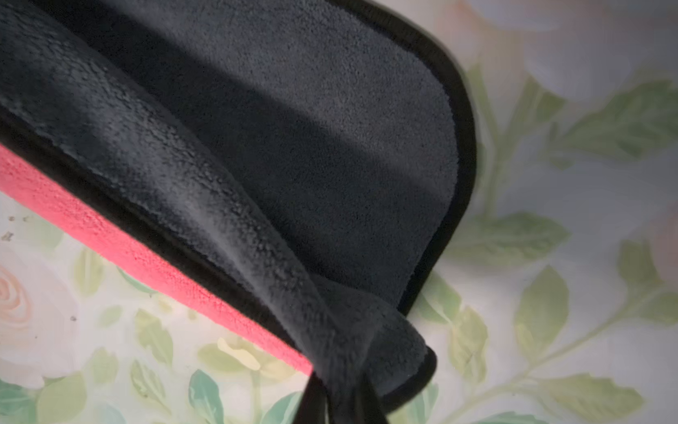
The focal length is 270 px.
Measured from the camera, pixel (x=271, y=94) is 13 cm away.
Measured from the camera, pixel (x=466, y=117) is 13 cm away.
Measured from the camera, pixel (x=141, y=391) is 18 cm away.
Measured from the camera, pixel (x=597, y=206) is 13 cm away.
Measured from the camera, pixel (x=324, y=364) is 8 cm away.
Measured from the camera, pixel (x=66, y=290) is 17 cm away.
